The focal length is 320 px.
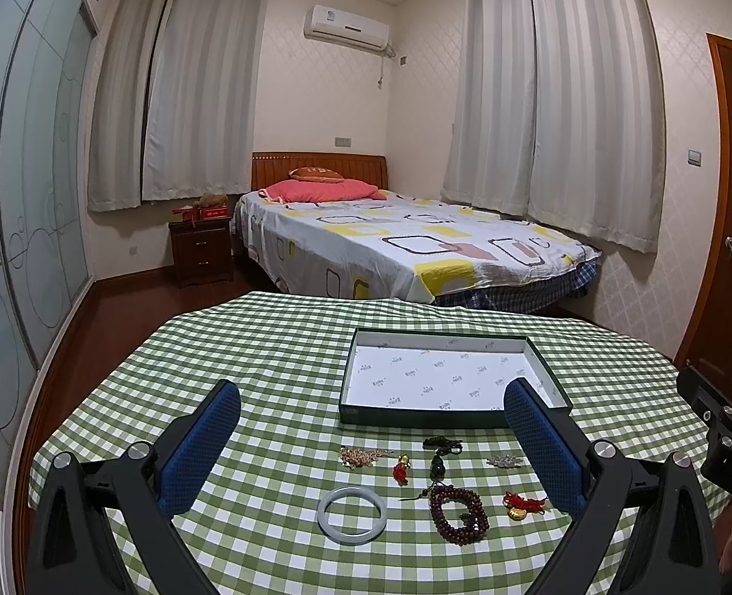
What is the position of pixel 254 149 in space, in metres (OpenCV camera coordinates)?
(-0.939, -1.231, 2.341)

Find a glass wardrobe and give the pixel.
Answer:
(11, 249)

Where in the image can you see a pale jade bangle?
(350, 514)

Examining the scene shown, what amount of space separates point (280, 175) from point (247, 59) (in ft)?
3.48

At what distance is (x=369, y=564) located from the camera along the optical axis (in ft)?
0.69

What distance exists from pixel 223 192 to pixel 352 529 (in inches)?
98.26

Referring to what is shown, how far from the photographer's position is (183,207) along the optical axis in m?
2.13

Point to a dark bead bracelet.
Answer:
[457,514]

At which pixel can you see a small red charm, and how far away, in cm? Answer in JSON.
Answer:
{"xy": [402, 470], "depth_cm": 30.8}

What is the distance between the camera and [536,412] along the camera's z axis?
0.09 meters

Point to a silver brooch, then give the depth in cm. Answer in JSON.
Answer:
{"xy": [503, 459], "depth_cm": 32.7}

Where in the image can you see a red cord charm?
(524,504)

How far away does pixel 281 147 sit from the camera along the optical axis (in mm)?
2470

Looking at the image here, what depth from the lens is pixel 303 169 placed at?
2360mm

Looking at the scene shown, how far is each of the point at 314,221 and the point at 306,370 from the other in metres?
1.04

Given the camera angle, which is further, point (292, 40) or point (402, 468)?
point (292, 40)

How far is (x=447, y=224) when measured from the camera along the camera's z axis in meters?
1.53

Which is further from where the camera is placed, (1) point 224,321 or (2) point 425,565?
(1) point 224,321

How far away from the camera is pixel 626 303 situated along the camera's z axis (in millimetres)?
1403

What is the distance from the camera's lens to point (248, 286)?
2117mm

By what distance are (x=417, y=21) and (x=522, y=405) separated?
3456 millimetres

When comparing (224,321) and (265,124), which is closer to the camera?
(224,321)

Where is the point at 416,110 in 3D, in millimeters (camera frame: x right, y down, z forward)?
(457, -1716, 2543)
